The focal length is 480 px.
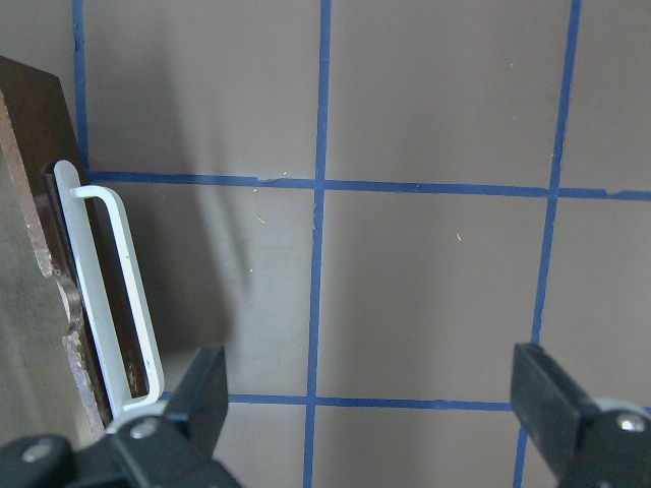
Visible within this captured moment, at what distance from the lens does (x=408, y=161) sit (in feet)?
1.555

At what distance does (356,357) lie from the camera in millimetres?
511

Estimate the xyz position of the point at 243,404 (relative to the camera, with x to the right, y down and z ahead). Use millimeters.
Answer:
(-99, 177, 521)

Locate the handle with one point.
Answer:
(107,286)

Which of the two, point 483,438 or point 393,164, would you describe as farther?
point 483,438

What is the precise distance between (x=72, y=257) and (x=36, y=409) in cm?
16.6

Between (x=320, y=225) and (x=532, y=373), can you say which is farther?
(x=320, y=225)

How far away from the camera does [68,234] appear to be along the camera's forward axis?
0.350 m

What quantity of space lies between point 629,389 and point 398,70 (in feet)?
1.385

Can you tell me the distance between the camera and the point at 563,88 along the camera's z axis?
1.512ft

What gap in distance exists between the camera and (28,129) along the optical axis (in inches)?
13.53

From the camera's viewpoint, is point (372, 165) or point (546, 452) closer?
point (546, 452)

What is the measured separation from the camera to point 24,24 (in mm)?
450

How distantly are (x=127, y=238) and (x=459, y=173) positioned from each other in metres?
0.311

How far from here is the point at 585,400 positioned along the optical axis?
11.3 centimetres

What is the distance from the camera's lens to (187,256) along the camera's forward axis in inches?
19.35

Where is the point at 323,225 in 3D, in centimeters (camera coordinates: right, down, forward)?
(-1.0, -1.7, 48.5)

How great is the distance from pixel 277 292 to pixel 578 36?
0.387 m
